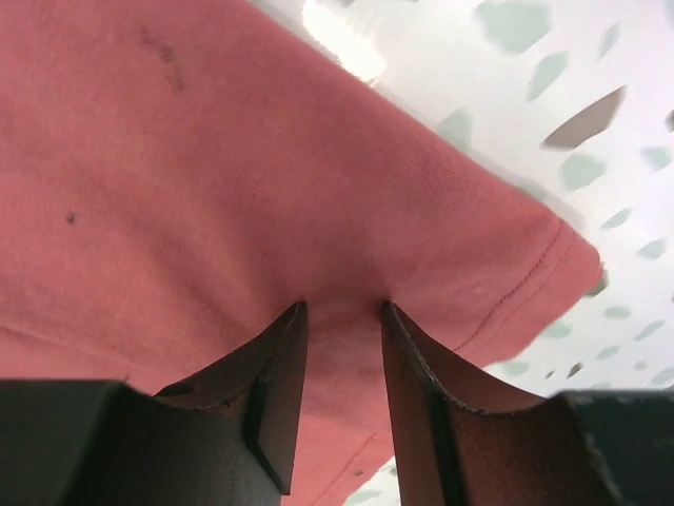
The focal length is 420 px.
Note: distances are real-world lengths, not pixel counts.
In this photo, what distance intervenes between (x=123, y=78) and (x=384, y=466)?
0.215m

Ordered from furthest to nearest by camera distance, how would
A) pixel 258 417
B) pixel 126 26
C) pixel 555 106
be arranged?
1. pixel 555 106
2. pixel 126 26
3. pixel 258 417

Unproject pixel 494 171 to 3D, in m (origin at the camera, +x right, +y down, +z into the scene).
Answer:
(0.049, -0.029, 0.136)

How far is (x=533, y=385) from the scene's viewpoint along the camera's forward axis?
0.690ft

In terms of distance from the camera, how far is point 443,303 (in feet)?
0.517

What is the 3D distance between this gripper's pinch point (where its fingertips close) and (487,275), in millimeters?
55

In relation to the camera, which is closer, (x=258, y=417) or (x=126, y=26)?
(x=258, y=417)

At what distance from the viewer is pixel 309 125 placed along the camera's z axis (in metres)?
0.116

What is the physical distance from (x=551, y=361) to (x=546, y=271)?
67mm

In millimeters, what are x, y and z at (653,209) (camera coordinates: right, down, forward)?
(120, -20, 160)

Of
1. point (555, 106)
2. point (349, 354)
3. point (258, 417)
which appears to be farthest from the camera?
point (349, 354)

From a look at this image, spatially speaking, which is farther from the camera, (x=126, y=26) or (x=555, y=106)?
(x=555, y=106)

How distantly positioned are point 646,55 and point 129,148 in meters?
0.154

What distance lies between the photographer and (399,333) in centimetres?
11.0

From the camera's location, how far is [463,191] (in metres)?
0.133

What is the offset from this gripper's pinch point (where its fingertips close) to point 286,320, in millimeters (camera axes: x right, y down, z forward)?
(-15, 0, -30)

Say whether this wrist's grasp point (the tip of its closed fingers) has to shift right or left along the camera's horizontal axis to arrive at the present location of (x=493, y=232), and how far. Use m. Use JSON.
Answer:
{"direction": "right", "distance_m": 0.053}

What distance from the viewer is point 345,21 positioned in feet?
0.338

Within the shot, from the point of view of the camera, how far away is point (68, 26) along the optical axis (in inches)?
3.80

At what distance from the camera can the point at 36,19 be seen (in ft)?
0.308

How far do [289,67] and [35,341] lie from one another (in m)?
0.126

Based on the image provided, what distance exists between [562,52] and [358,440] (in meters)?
0.178

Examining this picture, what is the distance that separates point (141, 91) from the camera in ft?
0.349

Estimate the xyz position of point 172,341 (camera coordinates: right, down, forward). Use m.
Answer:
(-0.063, 0.030, 0.150)

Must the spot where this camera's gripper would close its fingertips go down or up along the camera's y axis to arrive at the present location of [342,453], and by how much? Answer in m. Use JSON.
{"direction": "down", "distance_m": 0.079}

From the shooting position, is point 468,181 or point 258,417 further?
point 468,181
